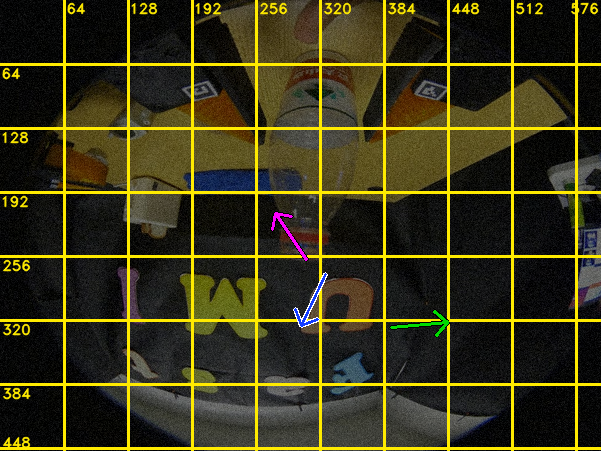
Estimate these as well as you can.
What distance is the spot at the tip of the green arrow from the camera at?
53.4 centimetres from the camera.
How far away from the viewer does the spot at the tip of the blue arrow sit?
Somewhere near 71.0 centimetres.
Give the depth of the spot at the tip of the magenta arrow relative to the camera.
That's 69.9 centimetres.
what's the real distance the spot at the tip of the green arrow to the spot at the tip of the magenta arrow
About 84.4 centimetres, straight-line.
